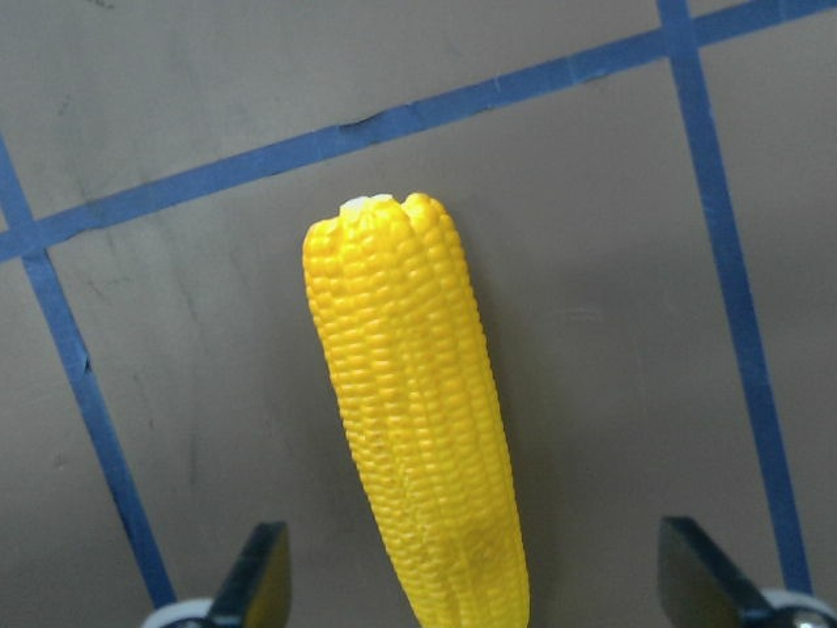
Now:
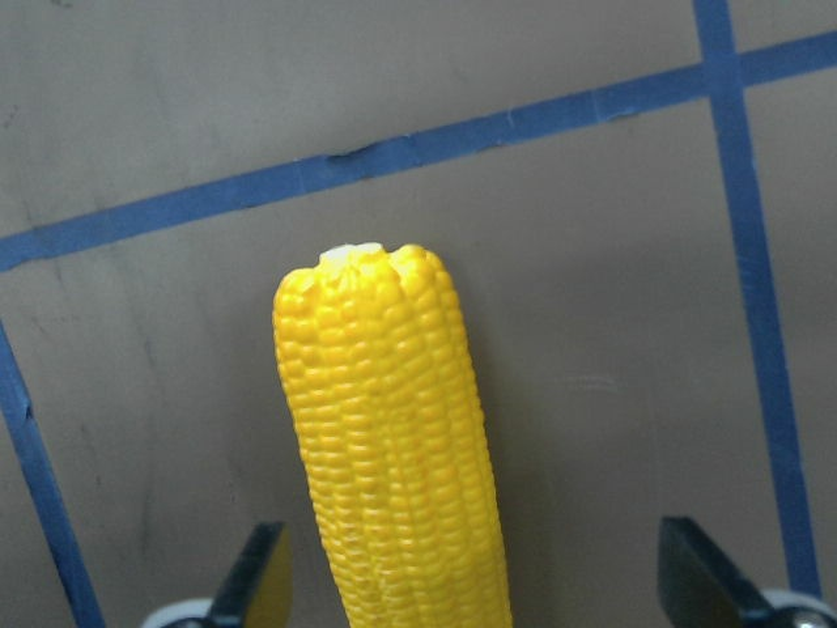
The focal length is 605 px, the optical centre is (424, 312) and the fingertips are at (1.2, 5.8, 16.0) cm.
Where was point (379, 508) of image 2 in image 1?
[401, 414]
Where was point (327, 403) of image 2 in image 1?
[353, 327]
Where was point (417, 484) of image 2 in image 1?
[432, 393]
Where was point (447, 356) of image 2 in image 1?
[453, 284]
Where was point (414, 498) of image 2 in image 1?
[429, 404]
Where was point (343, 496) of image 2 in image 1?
[369, 407]
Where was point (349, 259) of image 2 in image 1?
[366, 206]
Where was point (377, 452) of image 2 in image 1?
[397, 366]
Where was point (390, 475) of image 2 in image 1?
[409, 386]
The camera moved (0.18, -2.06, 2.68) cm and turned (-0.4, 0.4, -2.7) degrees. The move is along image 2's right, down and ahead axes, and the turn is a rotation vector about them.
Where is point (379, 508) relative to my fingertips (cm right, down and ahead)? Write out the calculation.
Same point in image 1: (401, 414)
Lens distortion: small
With the camera's turn undone = (401, 414) rotated by (0.4, -0.4, 2.7) degrees = (392, 408)
Disparity in y = 408 - 508 = -100 px
Pixels from centre = 408 - 312 = 96 px
Depth = (focal length * move down - pixels from centre * move ahead) / disparity = (605 * (-2.06) - 96 * 2.68) / (-100) = (-1246.3 - 257.28) / (-100) = -1503.58 / (-100) = 15.0 cm
Right of the camera = (x - centre x) * depth / focal length = (379 - 424) * 15.0 / 605 = -1.1 cm
Down from the camera = (y - centre y) * depth / focal length = (508 - 312) * 15.0 / 605 = 4.9 cm
From the fingertips = (right, down, depth) - fingertips = (-1.1, 4.9, 15.0) - (1.2, 5.8, 16.0) = (-2.3, -0.9, -1.0) cm
Between the fingers? maybe
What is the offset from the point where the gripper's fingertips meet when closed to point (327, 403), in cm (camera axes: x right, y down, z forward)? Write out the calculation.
Same point in image 1: (353, 327)
Lens distortion: small
With the camera's turn undone = (353, 327) rotated by (0.4, -0.4, 2.7) degrees = (348, 319)
Disparity in y = 319 - 403 = -84 px
Pixels from centre = 319 - 312 = 7 px
Depth = (focal length * move down - pixels from centre * move ahead) / disparity = (605 * (-2.06) - 7 * 2.68) / (-84) = (-1246.3 - 18.76) / (-84) = -1265.06 / (-84) = 15.1 cm
Right of the camera = (x - centre x) * depth / focal length = (327 - 424) * 15.1 / 605 = -2.4 cm
Down from the camera = (y - centre y) * depth / focal length = (403 - 312) * 15.1 / 605 = 2.3 cm
From the fingertips = (right, down, depth) - fingertips = (-2.4, 2.3, 15.1) - (1.2, 5.8, 16.0) = (-3.6, -3.5, -0.9) cm
Between the fingers? no
